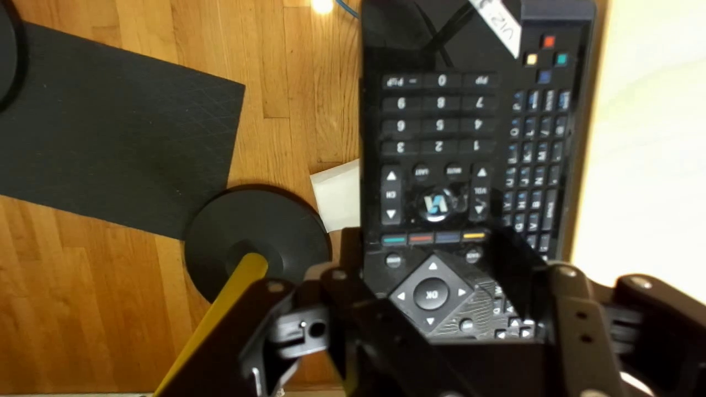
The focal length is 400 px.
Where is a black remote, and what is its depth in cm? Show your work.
Pixel: (474, 109)
Endpoints: (362, 170), (575, 170)
Span in pixels = 575 - 362 = 213 px
True span: about 8.6 cm
Distance = focal length * true span / span in pixels = 400 * 8.6 / 213 = 16.2 cm
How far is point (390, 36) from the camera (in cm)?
14.1
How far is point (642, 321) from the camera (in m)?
0.11
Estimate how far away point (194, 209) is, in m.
0.96
